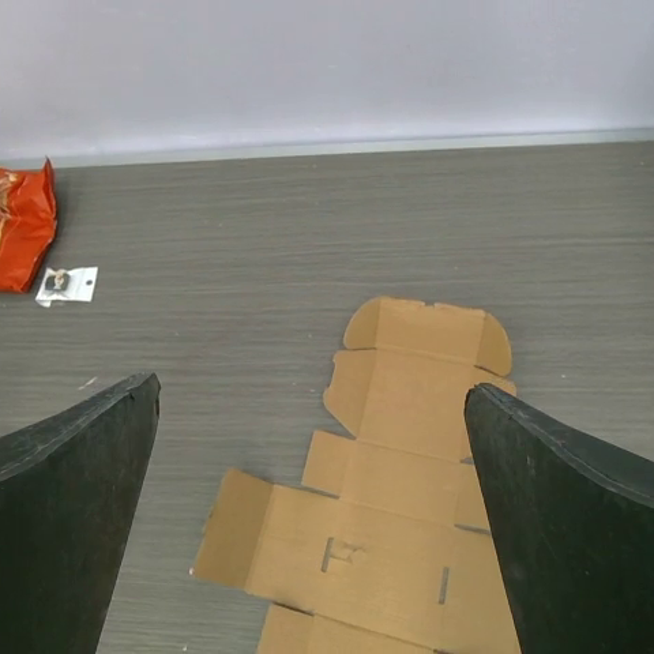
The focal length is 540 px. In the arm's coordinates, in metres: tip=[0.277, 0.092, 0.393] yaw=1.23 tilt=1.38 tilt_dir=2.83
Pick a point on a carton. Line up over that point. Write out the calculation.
Carton: pixel (376, 559)
Spot straight below the gripper: (382, 547)
Error right in the image: about -0.006 m
Error up in the image: about -0.011 m
Image right, in the arm's axes = (cos(yaw), sin(yaw)) = (cos(1.23), sin(1.23)) = (0.334, 0.942)
Image up, in the arm's axes = (-sin(yaw), cos(yaw)) = (-0.942, 0.334)
Move = error right * image right + error up * image up = -0.006 * (0.334, 0.942) + (-0.011) * (-0.942, 0.334) = (0.008, -0.009) m
Target = tip + move = (0.277, 0.092) + (0.008, -0.009) = (0.285, 0.083) m
Length of the move = sqrt(0.008^2 + (-0.009)^2) = 0.012 m
Lined up already (within 0.02 m)? 0.012 < 0.02, so yes
